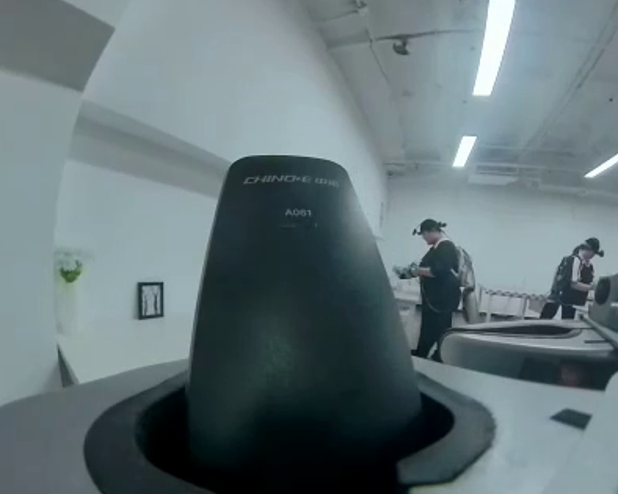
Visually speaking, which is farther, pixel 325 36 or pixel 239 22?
pixel 325 36

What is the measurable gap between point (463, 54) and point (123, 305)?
333.5cm

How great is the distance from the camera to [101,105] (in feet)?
1.596

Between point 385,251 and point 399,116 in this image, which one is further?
point 385,251

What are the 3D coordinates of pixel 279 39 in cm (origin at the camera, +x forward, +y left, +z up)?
(120.0, 16.7, 132.3)

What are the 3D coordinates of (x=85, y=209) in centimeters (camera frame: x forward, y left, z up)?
(60.8, 76.1, 12.4)

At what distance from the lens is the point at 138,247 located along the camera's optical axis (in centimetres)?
80.9

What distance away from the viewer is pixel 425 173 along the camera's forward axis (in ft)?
14.554

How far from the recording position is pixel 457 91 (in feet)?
7.753

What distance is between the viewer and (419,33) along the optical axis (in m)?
1.495

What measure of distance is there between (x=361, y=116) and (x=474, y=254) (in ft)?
10.616

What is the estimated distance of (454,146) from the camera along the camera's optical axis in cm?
359.8

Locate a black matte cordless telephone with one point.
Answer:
[295, 311]

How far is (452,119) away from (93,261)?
13.549ft

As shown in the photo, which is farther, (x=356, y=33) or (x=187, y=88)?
(x=356, y=33)

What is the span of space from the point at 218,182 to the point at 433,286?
1.983m

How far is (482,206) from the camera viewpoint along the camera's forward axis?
13.181 ft

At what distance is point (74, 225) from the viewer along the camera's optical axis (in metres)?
0.579
